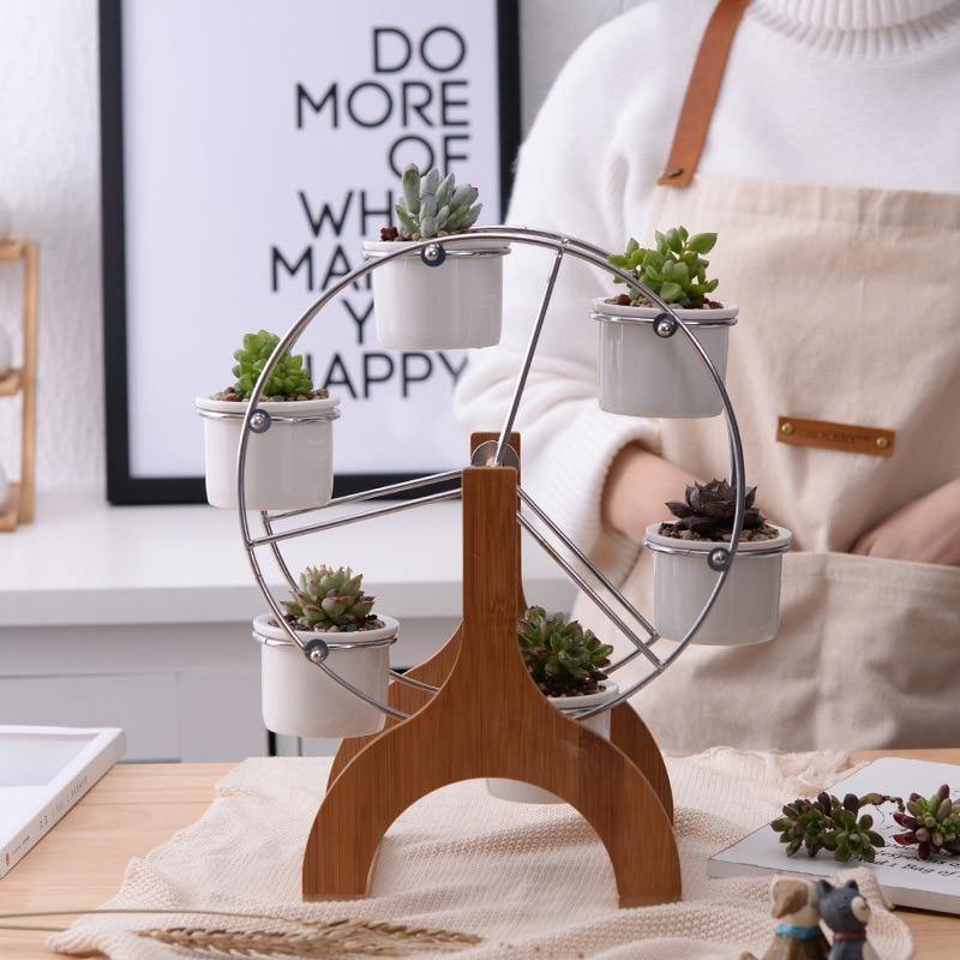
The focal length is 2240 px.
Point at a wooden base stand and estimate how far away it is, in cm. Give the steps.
Position in the image: (493, 733)
Edges: (475, 438), (623, 903)
Size in the image = √((623 - 475)² + (903 - 438)²) = 488 px
Physical size ≈ 23.4 cm
Depth = focal length × physical size / size in the image = 2240 × 23.4 / 488 = 107.4 cm
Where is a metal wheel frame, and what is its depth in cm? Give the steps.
Position in the image: (502, 450)
Edges: (228, 414), (743, 511)
Size in the image = √((743 - 228)² + (511 - 414)²) = 524 px
Physical size ≈ 24.9 cm
Depth = focal length × physical size / size in the image = 2240 × 24.9 / 524 = 106.4 cm
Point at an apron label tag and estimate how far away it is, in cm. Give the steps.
Position in the image: (835, 436)
Edges: (777, 429), (893, 444)
Size in the image = √((893 - 777)² + (444 - 429)²) = 117 px
Physical size ≈ 7.9 cm
Depth = focal length × physical size / size in the image = 2240 × 7.9 / 117 = 151.2 cm
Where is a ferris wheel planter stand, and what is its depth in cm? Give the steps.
Position in the image: (485, 640)
Edges: (447, 237), (624, 904)
Size in the image = √((624 - 447)² + (904 - 237)²) = 690 px
Physical size ≈ 33.2 cm
Depth = focal length × physical size / size in the image = 2240 × 33.2 / 690 = 107.8 cm
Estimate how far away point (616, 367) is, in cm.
108.2
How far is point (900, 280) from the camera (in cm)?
150.9
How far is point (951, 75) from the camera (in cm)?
157.4
